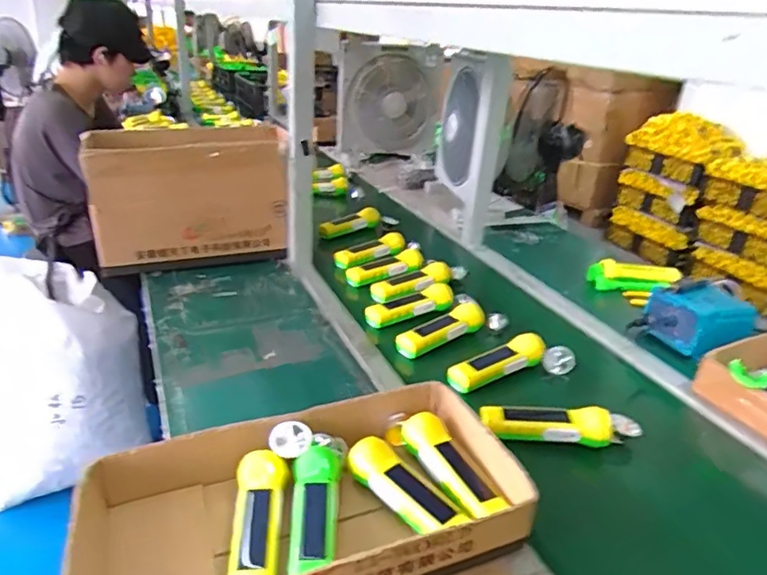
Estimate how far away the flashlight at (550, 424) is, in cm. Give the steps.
Edges: (486, 426), (640, 427)
Real size ≈ 20.7 cm
Apparent size = √((640 − 486)² + (427 − 426)²) = 154 px
Focal length ≈ 570 px
Depth = focal length × real size ÷ apparent size = 570 × 20.7 ÷ 154 = 76.6 cm
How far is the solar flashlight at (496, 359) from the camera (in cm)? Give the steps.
Edges: (447, 382), (544, 342)
Real size ≈ 16.5 cm
Apparent size = √((544 − 447)² + (382 − 342)²) = 105 px
Depth = focal length × real size ÷ apparent size = 570 × 16.5 ÷ 105 = 89.6 cm
